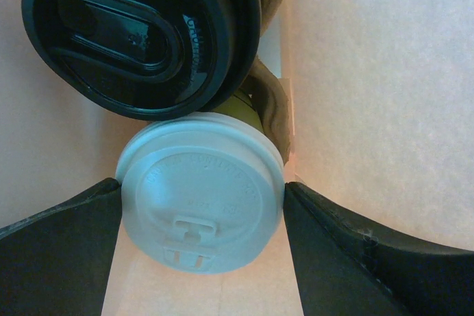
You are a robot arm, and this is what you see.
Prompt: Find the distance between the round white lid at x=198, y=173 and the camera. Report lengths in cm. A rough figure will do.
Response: ~13 centimeters

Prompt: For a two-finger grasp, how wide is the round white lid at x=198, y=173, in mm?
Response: ~71 millimeters

